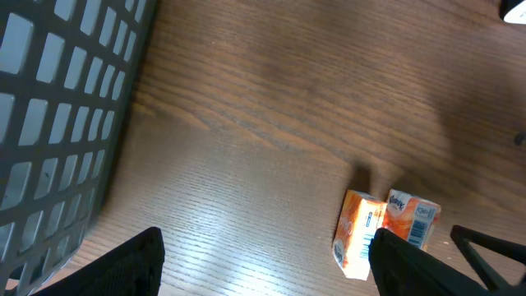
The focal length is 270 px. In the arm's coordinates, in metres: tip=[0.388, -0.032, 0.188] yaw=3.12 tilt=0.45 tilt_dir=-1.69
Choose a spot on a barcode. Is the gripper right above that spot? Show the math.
Barcode: at (417, 226)
Going straight down, the gripper lands at: (255, 178)
Error right in the picture: about 0.149 m
Error up in the picture: about -0.038 m
Picture right, in the arm's axes = (cos(yaw), sin(yaw)) = (cos(3.12), sin(3.12)) = (-1.000, 0.022)
Picture up, in the arm's axes = (-sin(yaw), cos(yaw)) = (-0.022, -1.000)
Move = error right * picture right + error up * picture up = 0.149 * (-1.000, 0.022) + (-0.038) * (-0.022, -1.000) = (-0.148, 0.041) m
New position = tip + move = (0.388, -0.032) + (-0.148, 0.041) = (0.240, 0.009) m
Length of the move = sqrt((-0.148)^2 + 0.041^2) = 0.154 m
Lined up (within 0.02 m)? 0.154 >= 0.02, so no
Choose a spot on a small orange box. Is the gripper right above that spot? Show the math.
Small orange box: at (362, 214)
Going straight down, the gripper lands at: (255, 178)
Error right in the picture: about 0.098 m
Error up in the picture: about -0.026 m
Picture right, in the arm's axes = (cos(yaw), sin(yaw)) = (cos(3.12), sin(3.12)) = (-1.000, 0.022)
Picture up, in the arm's axes = (-sin(yaw), cos(yaw)) = (-0.022, -1.000)
Move = error right * picture right + error up * picture up = 0.098 * (-1.000, 0.022) + (-0.026) * (-0.022, -1.000) = (-0.097, 0.028) m
New position = tip + move = (0.388, -0.032) + (-0.097, 0.028) = (0.291, -0.004) m
Length of the move = sqrt((-0.097)^2 + 0.028^2) = 0.101 m
Lined up (within 0.02 m)? 0.101 >= 0.02, so no
